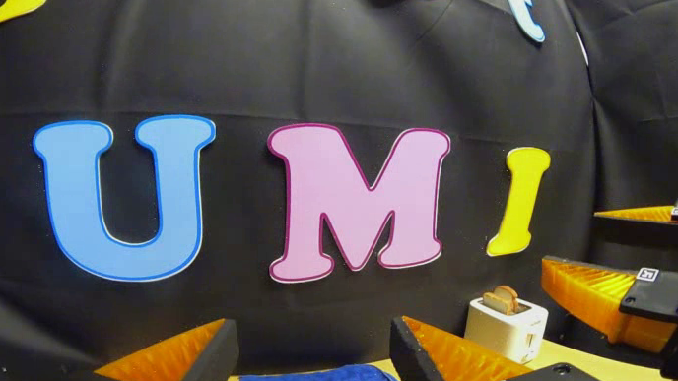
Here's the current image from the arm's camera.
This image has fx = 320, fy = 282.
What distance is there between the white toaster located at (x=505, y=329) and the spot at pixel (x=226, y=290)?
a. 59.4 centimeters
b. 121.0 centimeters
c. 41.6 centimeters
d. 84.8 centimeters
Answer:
a.
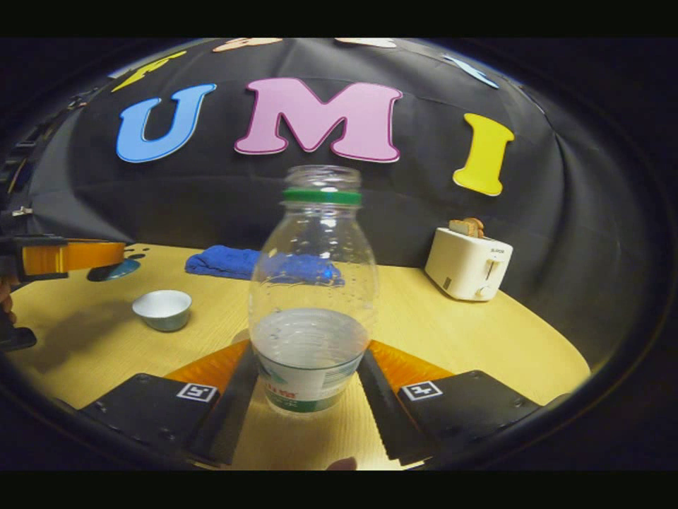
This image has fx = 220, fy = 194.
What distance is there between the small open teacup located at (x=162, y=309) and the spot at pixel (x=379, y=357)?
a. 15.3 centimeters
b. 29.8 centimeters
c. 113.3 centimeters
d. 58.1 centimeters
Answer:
b.
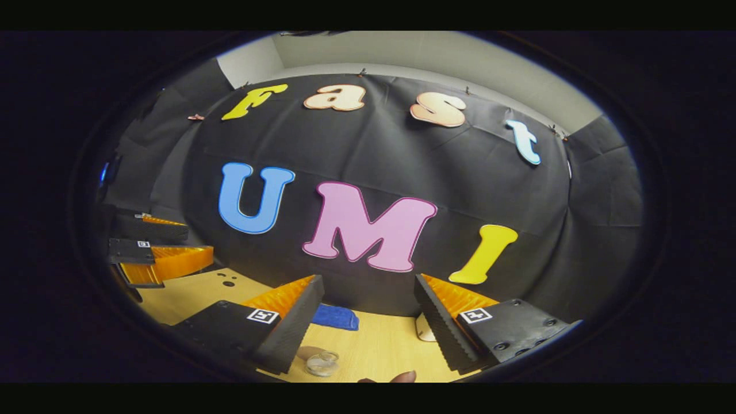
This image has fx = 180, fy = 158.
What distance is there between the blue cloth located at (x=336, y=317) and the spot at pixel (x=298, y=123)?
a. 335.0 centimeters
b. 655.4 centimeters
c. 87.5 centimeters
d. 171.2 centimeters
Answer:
c.
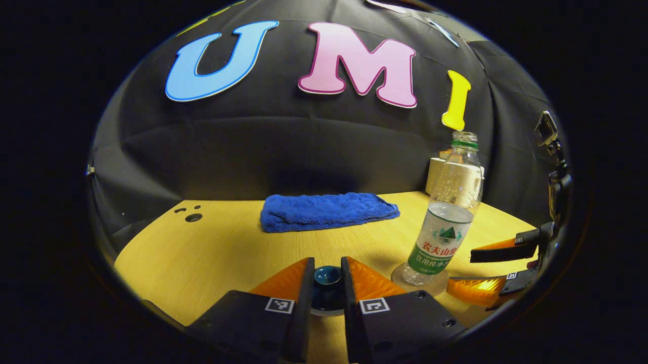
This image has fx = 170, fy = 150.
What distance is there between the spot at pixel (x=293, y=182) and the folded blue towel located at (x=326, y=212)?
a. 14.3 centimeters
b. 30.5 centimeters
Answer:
a.
